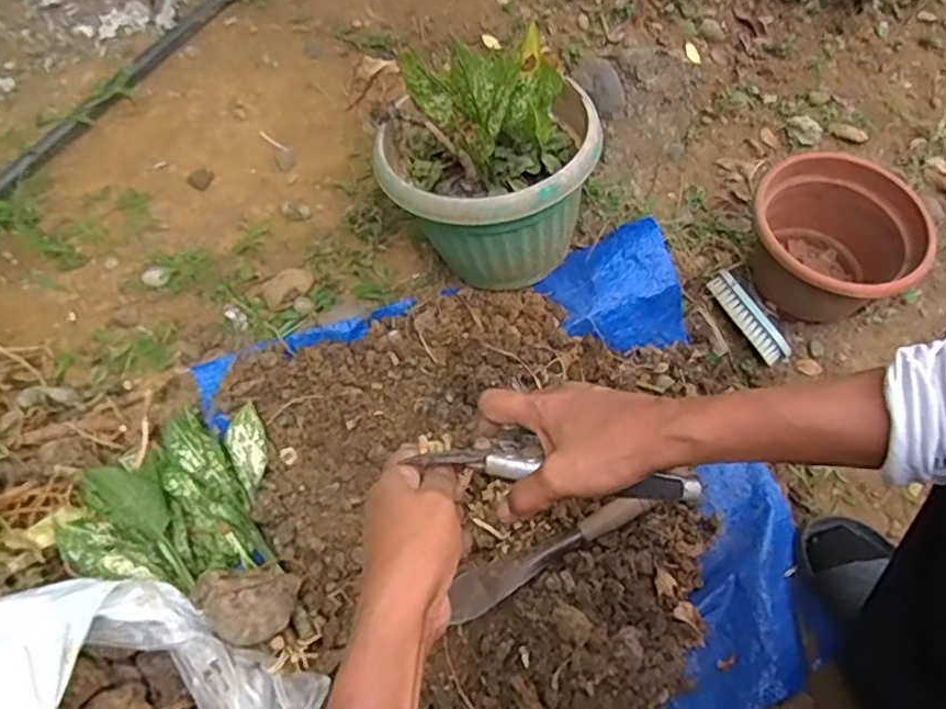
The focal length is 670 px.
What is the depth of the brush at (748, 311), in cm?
80.5
